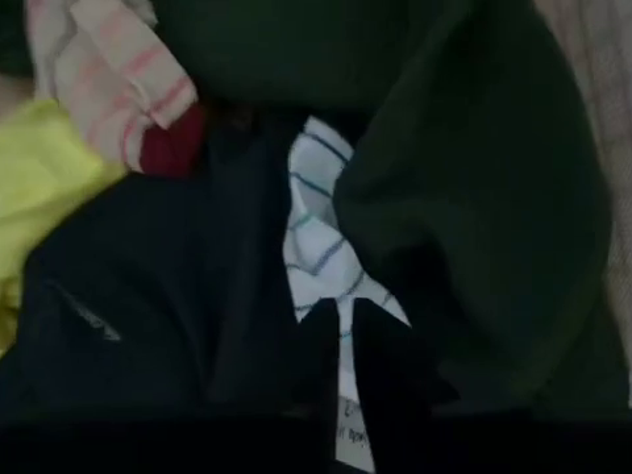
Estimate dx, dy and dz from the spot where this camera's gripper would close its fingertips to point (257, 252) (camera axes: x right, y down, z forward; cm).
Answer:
(-3.5, -1.2, 9.2)

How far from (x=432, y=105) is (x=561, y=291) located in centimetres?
10.6

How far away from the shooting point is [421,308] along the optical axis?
8.95 inches

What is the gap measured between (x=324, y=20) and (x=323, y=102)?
3.5 cm

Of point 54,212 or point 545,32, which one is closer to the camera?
point 545,32

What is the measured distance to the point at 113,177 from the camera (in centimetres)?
21.9

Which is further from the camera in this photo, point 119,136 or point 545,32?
point 119,136

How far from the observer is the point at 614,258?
238mm

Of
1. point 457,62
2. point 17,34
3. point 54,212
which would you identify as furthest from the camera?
point 17,34

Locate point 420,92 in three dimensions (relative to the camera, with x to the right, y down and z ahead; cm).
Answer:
(4.1, -5.6, 16.7)

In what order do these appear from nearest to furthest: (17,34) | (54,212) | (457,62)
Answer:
(457,62)
(54,212)
(17,34)

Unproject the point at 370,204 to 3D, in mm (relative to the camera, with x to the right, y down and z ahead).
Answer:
(24, -14, 188)

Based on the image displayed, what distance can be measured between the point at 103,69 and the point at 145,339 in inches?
5.18

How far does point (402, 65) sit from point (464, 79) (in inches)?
1.01

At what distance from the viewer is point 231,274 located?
0.663 feet

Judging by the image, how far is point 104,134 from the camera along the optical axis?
0.691 feet

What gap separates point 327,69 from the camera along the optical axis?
0.636 feet

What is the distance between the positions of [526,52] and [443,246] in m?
0.085

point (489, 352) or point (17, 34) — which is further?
point (17, 34)

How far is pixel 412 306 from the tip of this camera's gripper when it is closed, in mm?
129

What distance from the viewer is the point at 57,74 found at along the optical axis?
0.214 meters

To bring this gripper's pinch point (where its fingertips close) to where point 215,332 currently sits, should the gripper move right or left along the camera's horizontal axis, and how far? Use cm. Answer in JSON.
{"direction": "left", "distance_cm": 5.5}

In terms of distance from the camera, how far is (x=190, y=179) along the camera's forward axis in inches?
8.52

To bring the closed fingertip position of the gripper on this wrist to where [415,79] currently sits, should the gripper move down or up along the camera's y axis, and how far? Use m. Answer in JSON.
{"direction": "up", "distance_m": 0.079}

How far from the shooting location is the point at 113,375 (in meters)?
0.179

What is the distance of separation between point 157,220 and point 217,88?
0.074 m

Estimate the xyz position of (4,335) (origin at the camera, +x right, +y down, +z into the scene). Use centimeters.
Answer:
(-17.0, 5.3, 22.4)
